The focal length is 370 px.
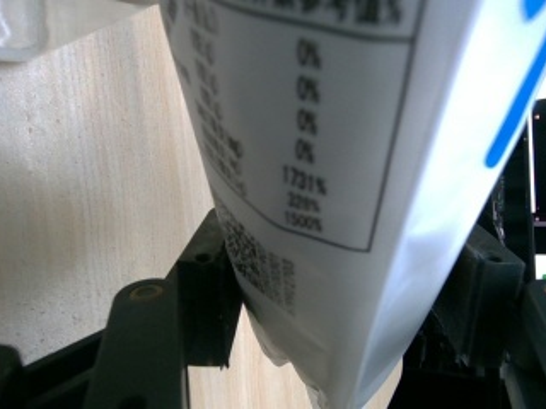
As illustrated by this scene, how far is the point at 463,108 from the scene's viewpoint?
37 mm

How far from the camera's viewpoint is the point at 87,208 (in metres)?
0.15

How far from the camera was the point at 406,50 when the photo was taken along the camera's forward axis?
0.108 ft

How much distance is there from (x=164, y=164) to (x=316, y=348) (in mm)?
138

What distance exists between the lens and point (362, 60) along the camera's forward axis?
0.114 feet

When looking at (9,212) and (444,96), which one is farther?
(9,212)

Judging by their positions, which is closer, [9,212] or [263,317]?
[263,317]

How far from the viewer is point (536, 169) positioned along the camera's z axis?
3.742 feet

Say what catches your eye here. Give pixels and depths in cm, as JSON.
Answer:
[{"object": "bag", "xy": [340, 154], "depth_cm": 4.2}]

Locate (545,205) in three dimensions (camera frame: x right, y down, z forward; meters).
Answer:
(0.901, 0.003, 1.159)

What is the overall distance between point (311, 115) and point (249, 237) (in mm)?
27

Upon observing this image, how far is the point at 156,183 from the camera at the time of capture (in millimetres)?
181

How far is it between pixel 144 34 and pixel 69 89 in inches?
1.99

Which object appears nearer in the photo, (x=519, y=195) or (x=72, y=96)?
(x=72, y=96)

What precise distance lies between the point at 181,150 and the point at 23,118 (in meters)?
0.07

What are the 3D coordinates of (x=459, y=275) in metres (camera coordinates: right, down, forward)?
(0.041, 0.015, 0.078)

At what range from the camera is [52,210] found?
0.14 meters

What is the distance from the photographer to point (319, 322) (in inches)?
2.56
